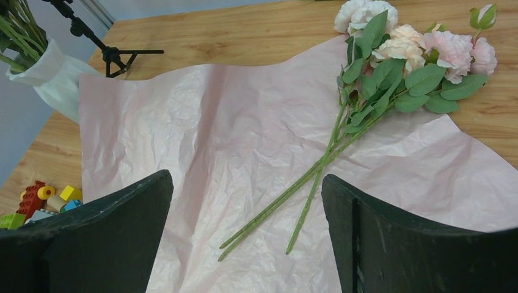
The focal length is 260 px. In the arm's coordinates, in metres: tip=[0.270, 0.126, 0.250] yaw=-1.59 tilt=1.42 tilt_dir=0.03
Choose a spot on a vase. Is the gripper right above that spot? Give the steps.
Vase: at (52, 74)
Where the gripper would land: (308, 245)
Error right in the image ~ -0.268 m
Error up in the image ~ 0.182 m
Image right, in the arm's axes = (cos(yaw), sin(yaw)) = (cos(-1.59), sin(-1.59)) = (-0.019, -1.000)
Image up, in the arm's axes = (-sin(yaw), cos(yaw)) = (1.000, -0.019)
Move = error right * image right + error up * image up = -0.268 * (-0.019, -1.000) + 0.182 * (1.000, -0.019) = (0.187, 0.265) m
Goal = tip + move = (0.270, 0.126) + (0.187, 0.265) = (0.457, 0.391) m
Length of the move = sqrt(0.187**2 + 0.265**2) = 0.324 m
Lined up (within 0.02 m)? 0.324 >= 0.02, so no
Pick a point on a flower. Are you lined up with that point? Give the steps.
Flower: at (482, 52)
Where the gripper would land: (308, 245)
Error right in the image ~ 0.258 m
Error up in the image ~ 0.216 m
Image right, in the arm's axes = (cos(yaw), sin(yaw)) = (cos(-1.59), sin(-1.59)) = (-0.019, -1.000)
Image up, in the arm's axes = (-sin(yaw), cos(yaw)) = (1.000, -0.019)
Move = error right * image right + error up * image up = 0.258 * (-0.019, -1.000) + 0.216 * (1.000, -0.019) = (0.211, -0.262) m
Goal = tip + move = (0.270, 0.126) + (0.211, -0.262) = (0.481, -0.136) m
Length of the move = sqrt(0.211**2 + (-0.262)**2) = 0.336 m
Lined up (within 0.02 m)? 0.336 >= 0.02, so no
